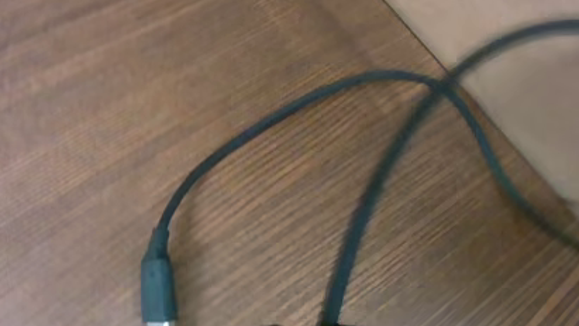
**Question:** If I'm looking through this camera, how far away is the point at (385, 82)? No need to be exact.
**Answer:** ~24 centimeters

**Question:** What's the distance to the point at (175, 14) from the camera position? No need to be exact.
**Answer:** ~24 centimeters

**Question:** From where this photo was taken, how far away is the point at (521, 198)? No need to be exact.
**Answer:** ~23 centimeters

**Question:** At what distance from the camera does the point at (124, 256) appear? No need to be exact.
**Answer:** ~19 centimeters

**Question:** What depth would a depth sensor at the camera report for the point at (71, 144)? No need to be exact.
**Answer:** ~21 centimeters

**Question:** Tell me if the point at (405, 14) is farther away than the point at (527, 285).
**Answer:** yes

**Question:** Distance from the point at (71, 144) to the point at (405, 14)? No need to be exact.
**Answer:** ~18 centimeters

